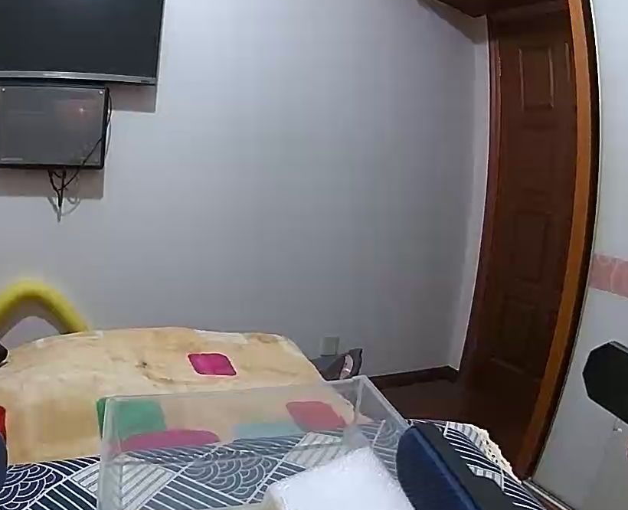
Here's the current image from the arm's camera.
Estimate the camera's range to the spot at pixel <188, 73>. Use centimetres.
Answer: About 160.7 cm.
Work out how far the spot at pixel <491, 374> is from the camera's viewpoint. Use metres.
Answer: About 2.282 m.
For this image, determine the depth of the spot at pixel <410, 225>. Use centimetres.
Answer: About 224.8 cm.
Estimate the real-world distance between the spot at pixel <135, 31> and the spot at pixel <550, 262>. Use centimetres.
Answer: About 197.1 cm.
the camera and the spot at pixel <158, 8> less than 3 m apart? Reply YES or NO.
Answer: YES.
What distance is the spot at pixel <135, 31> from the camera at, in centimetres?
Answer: About 142.5 cm.
